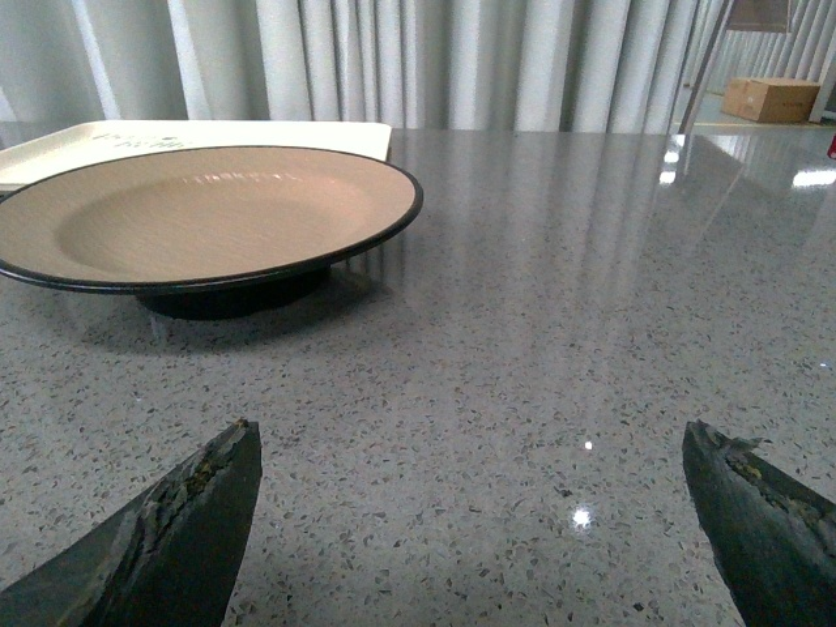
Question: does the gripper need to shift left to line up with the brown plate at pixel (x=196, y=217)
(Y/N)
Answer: Y.

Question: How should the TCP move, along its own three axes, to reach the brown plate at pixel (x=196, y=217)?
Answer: 152 mm to the left; 40 mm down; 245 mm forward.

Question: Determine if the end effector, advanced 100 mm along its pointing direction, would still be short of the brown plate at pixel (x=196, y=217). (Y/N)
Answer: Y.

